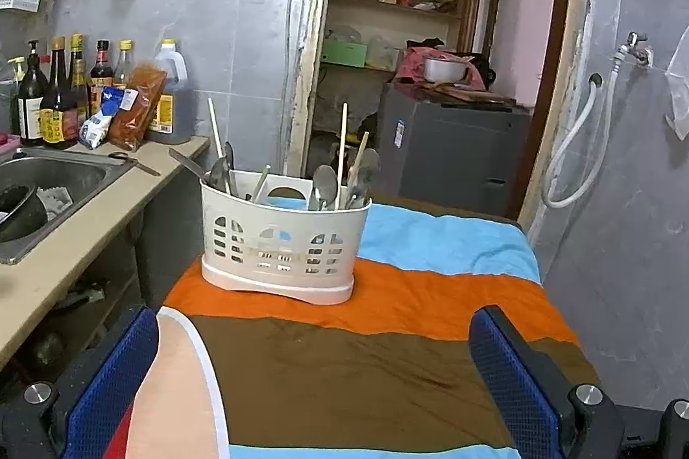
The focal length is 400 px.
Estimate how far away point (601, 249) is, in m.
0.846
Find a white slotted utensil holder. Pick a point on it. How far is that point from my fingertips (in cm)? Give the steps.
Where the fingertips would meet: pixel (309, 302), depth ≈ 13.1 cm
White slotted utensil holder: pixel (284, 244), depth ≈ 42.6 cm
Ahead = object depth - fingertip depth = 42.6 - 13.1 = 29.5 cm
Right of the fingertips ≈ -2.7 cm
Down from the fingertips ≈ 1.4 cm
Distance = √(ahead² + right² + down²) = √(29.5² + (-2.7)² + 1.4²) = 29.7 cm
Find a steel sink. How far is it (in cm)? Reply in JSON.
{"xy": [64, 171], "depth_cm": 78.1}
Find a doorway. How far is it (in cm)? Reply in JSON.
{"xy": [444, 21], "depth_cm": 205.0}
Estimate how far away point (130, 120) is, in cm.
84.8
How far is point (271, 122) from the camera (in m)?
0.994
